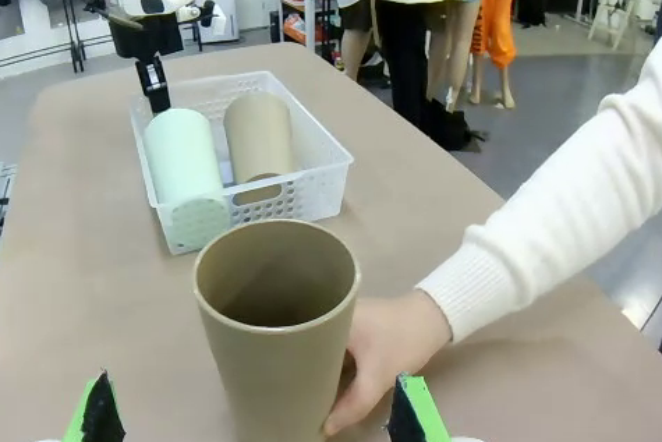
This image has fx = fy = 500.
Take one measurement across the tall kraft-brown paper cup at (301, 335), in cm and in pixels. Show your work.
Physical span ≈ 7.5 cm
Edges: (214, 361), (350, 321)
Span in pixels = √((350 − 214)² + (361 − 321)²) = 142 px
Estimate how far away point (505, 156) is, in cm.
234.9
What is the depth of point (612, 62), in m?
3.673
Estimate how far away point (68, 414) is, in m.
0.368
